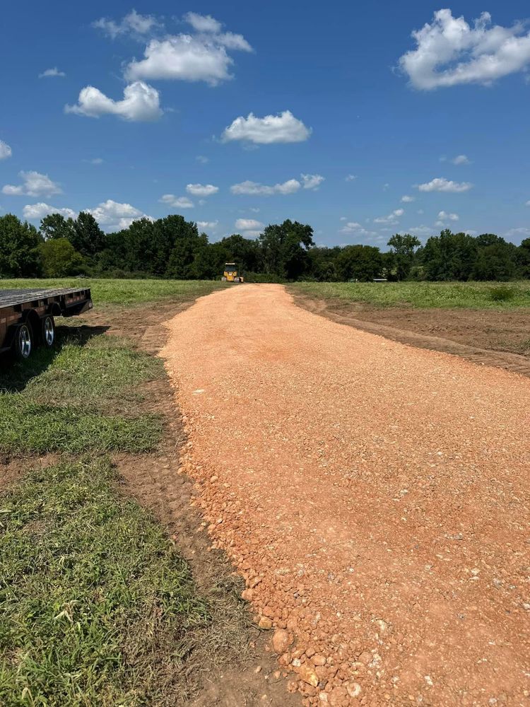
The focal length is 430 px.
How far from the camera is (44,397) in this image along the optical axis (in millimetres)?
7191

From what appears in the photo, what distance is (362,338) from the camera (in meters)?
12.4

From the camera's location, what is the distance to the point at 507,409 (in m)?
6.34

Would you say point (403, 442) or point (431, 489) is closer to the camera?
point (431, 489)

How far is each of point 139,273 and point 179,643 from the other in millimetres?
78926

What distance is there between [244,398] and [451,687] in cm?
499

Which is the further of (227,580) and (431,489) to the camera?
(431,489)

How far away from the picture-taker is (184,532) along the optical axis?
3.90 meters

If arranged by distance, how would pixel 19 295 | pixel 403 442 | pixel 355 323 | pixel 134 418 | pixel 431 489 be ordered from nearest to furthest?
pixel 431 489 → pixel 403 442 → pixel 134 418 → pixel 19 295 → pixel 355 323

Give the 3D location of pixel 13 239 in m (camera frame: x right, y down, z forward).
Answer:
(-41.63, -18.91, 71.38)

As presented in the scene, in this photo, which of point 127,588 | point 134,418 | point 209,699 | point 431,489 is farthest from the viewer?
point 134,418

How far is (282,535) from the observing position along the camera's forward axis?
368 cm

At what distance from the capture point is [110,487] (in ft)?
14.7

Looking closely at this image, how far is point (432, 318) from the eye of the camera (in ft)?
54.7

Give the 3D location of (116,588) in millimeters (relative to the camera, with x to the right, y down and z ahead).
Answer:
(-1061, 1676, 3072)

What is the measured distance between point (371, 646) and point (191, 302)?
23995 mm

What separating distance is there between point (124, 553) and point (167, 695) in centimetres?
120

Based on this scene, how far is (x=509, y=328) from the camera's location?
44.1 ft

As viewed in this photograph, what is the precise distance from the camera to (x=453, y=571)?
10.5ft

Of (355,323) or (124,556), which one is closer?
(124,556)

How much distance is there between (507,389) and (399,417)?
2.59 metres

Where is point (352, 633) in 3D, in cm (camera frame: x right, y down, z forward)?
(55, 177, 273)

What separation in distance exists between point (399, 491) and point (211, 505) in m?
1.85
